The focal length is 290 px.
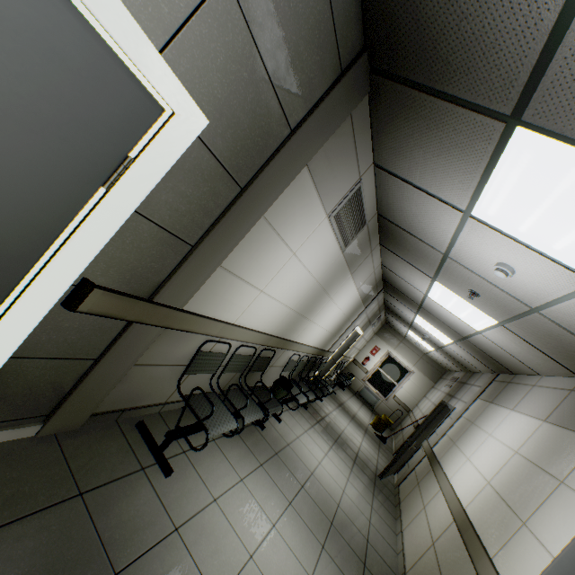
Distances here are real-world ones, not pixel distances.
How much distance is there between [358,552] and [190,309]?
3522 mm

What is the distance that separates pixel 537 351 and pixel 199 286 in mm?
4293

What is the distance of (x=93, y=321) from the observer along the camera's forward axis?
5.51 feet

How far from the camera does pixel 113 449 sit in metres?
2.21

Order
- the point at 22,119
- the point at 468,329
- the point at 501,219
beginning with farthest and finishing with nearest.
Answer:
1. the point at 468,329
2. the point at 501,219
3. the point at 22,119

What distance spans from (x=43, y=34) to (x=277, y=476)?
404 centimetres

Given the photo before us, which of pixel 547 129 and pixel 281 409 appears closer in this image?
pixel 547 129

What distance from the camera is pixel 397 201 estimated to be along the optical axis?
3.12m

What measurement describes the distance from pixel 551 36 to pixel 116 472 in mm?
3420

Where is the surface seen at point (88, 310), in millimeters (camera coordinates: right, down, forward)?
(-1072, 123, 1549)

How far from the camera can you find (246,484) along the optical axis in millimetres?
2957

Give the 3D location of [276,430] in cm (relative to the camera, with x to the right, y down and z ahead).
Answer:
(-17, 221, 443)

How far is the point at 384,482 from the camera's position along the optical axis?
6.02 metres

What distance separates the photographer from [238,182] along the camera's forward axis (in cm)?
180

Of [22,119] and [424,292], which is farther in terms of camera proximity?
[424,292]

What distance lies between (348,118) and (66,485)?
3.12m

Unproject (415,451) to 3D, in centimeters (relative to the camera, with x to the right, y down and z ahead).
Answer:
(306, 392, 688)

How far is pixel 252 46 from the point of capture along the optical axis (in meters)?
1.34

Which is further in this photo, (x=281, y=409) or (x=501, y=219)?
(x=281, y=409)

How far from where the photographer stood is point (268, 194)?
201cm

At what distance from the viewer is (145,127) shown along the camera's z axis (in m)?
1.23

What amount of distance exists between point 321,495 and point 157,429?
246 centimetres

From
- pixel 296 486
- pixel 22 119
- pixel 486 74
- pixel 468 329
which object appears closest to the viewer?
pixel 22 119
